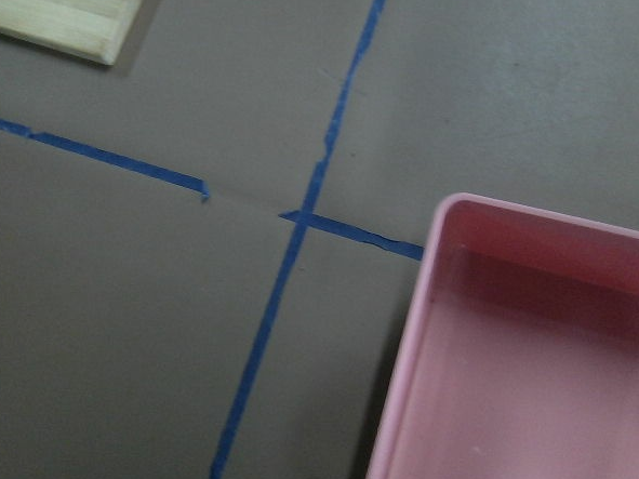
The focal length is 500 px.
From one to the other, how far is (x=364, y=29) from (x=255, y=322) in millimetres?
248

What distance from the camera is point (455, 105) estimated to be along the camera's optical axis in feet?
1.236

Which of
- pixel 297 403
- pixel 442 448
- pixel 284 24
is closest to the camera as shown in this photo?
pixel 442 448

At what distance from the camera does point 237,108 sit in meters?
0.410

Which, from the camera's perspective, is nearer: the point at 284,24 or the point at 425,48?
the point at 425,48

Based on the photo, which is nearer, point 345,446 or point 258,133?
point 345,446

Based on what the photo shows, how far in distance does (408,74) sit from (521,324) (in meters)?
0.204

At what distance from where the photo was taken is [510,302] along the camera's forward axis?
13.54 inches

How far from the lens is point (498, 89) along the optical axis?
373 millimetres

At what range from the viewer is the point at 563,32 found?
0.371 meters

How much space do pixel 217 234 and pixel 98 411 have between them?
0.543 feet

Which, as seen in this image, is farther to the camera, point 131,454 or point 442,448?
point 131,454

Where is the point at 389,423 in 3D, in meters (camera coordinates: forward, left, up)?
(0.253, -0.035, -0.092)

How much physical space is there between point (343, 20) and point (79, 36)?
235 millimetres

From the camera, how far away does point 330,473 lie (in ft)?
1.135

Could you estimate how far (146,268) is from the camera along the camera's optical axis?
402 millimetres

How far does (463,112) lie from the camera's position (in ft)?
1.230

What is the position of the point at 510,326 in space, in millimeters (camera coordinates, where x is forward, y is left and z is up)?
(341, -130, -59)

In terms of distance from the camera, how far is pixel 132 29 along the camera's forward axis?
0.442 meters

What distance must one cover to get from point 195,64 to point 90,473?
33.9 centimetres

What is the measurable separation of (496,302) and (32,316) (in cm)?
36.8

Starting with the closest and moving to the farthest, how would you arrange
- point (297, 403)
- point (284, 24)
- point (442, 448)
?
point (442, 448)
point (297, 403)
point (284, 24)

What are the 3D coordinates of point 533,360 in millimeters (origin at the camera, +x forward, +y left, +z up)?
(335, -142, -80)
